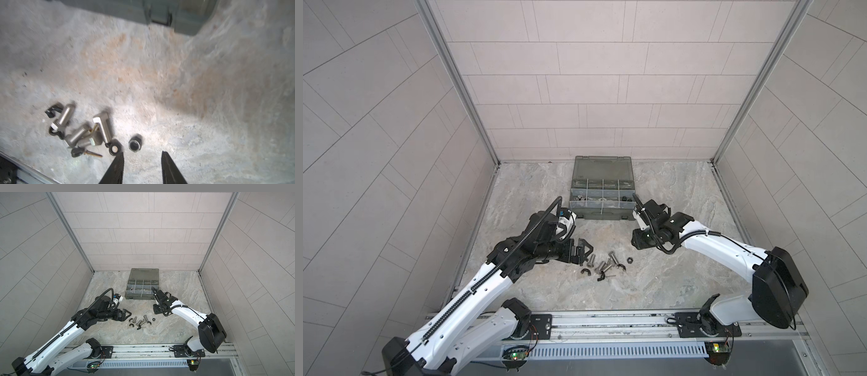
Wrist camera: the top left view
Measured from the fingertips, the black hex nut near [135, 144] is 3.5 in away.
